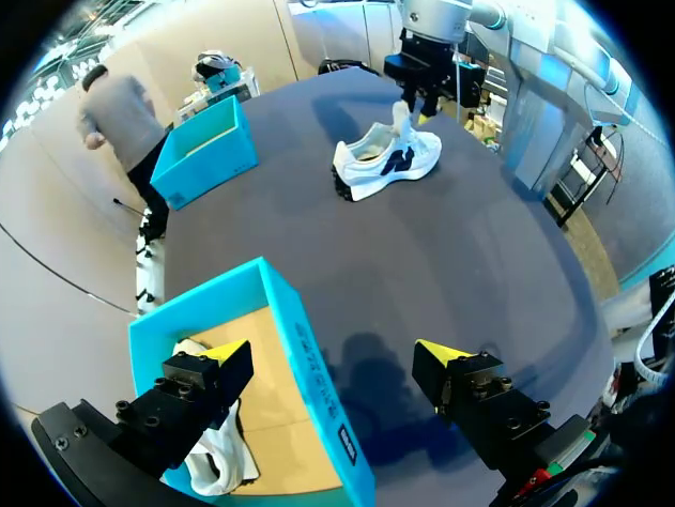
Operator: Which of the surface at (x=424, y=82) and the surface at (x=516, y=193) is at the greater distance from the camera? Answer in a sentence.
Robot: The surface at (x=516, y=193) is the more distant one.
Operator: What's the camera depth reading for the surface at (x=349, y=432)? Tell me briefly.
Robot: 24.9 cm, roughly.
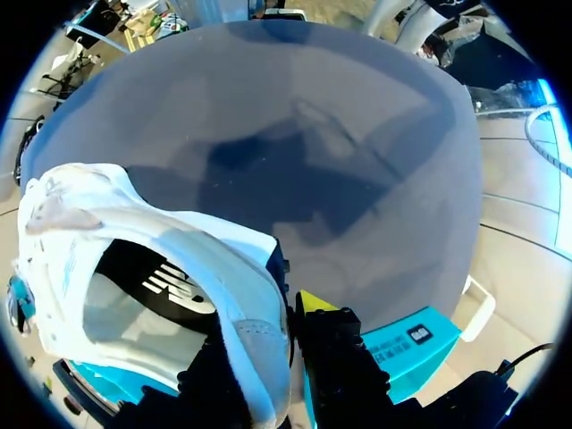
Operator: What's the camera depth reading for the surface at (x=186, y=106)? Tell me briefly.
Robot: 21.3 cm, roughly.
